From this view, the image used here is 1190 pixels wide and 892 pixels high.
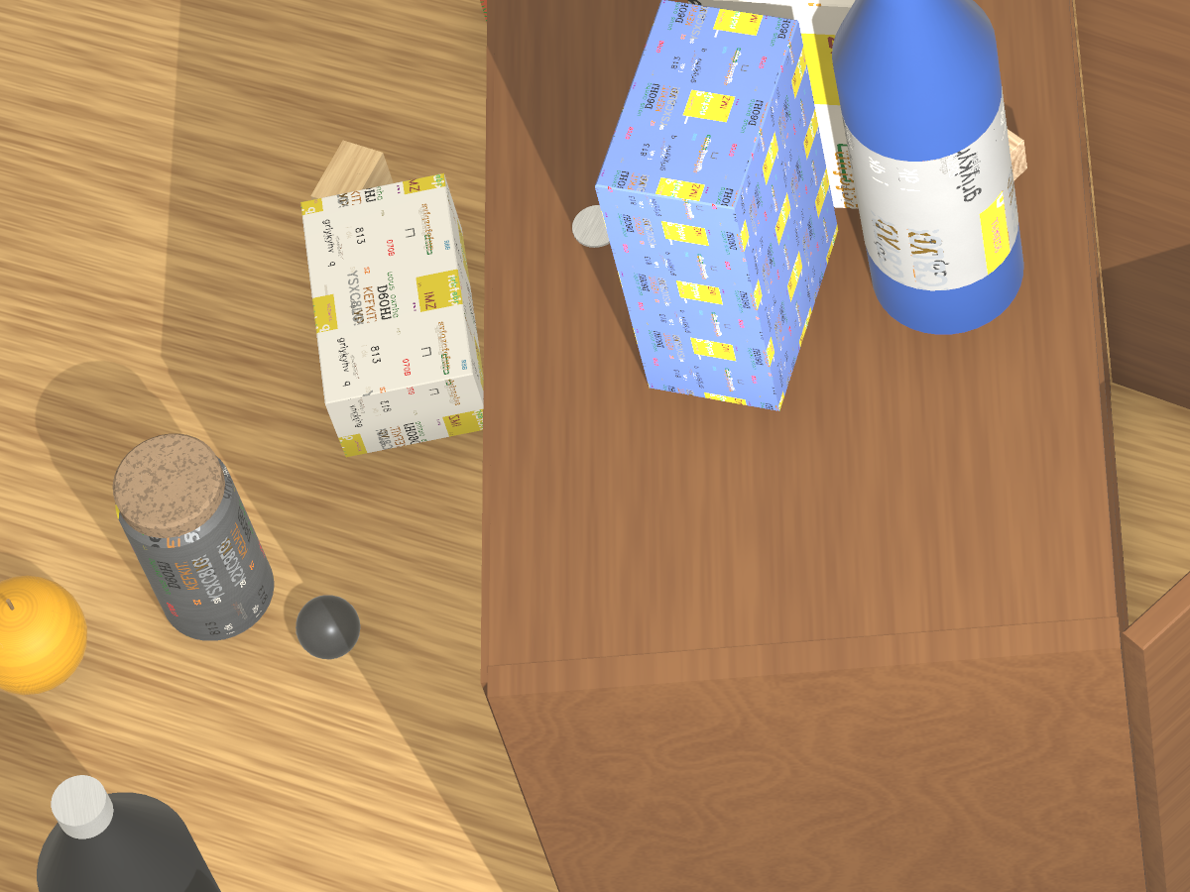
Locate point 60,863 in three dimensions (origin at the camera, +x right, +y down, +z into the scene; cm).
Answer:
(-28.7, 22.5, 232.4)

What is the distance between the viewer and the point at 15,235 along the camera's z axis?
2.883 meters

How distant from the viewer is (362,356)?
2.709 metres

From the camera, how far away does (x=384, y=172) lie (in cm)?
282.9

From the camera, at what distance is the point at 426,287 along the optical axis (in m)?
2.728

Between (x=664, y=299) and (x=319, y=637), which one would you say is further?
(x=319, y=637)

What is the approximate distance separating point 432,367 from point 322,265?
111mm

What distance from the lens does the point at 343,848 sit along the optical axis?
2.606 meters

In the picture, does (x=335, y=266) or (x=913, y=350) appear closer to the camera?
(x=913, y=350)

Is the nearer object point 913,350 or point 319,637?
point 913,350

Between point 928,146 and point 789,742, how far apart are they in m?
0.311

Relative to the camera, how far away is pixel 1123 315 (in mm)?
2614

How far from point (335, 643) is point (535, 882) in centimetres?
20.0

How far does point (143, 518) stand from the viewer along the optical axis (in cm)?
258.0

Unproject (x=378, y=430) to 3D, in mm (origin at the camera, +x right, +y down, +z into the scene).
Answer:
(-137, -10, 2729)

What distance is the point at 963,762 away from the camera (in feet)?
6.983

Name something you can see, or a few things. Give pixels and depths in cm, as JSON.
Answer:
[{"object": "box", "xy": [719, 203], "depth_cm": 197.8}]

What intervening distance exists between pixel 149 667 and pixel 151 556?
4.45 inches
